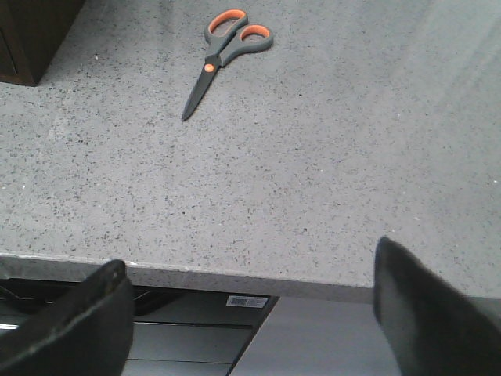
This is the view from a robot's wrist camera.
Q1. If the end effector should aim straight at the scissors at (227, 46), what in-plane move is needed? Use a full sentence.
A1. Lining the jaws up with the scissors at (227, 46) requires a translation of 0.030 metres left and 0.057 metres up.

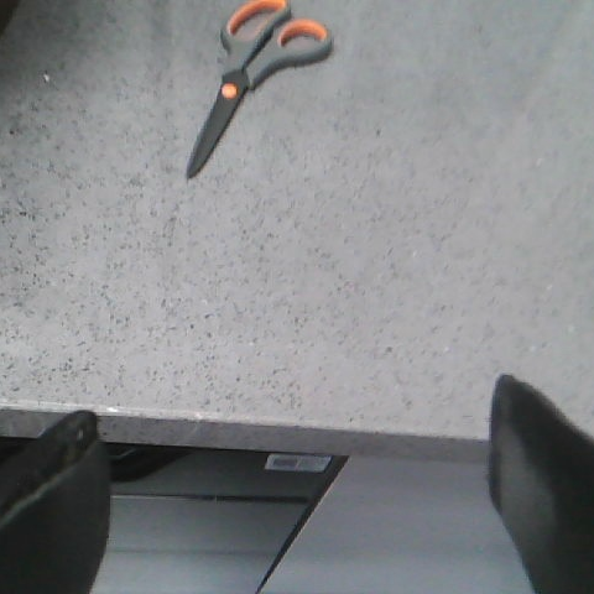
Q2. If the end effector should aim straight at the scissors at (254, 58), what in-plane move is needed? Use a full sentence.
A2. Lining the jaws up with the scissors at (254, 58) requires a translation of 0.031 metres left and 0.067 metres up.

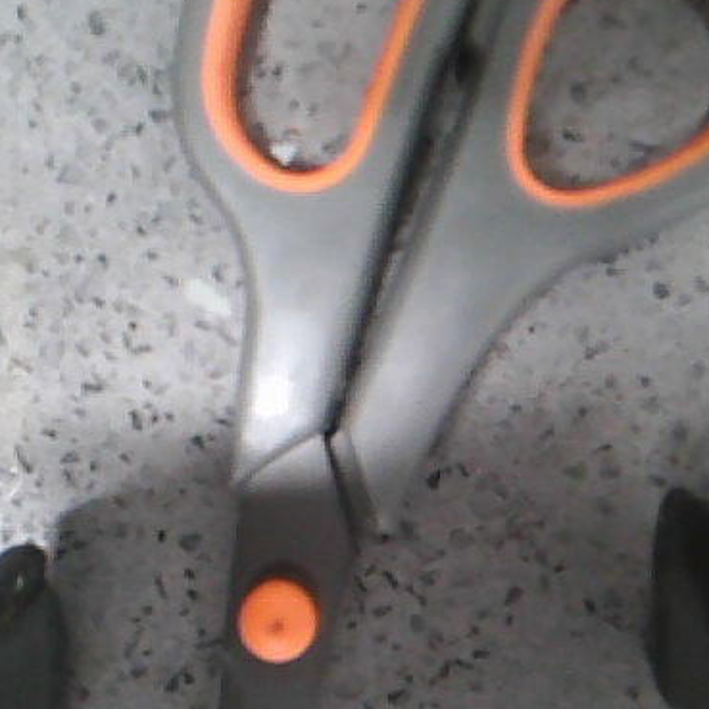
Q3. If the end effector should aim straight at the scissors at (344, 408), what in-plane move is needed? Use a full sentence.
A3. Lining the jaws up with the scissors at (344, 408) requires a translation of 0.003 metres left and 0.020 metres up.

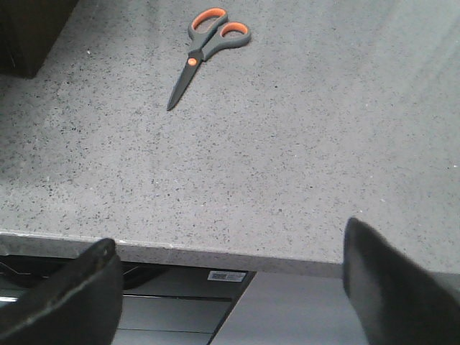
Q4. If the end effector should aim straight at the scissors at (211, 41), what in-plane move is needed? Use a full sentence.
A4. Lining the jaws up with the scissors at (211, 41) requires a translation of 0.026 metres left and 0.059 metres up.

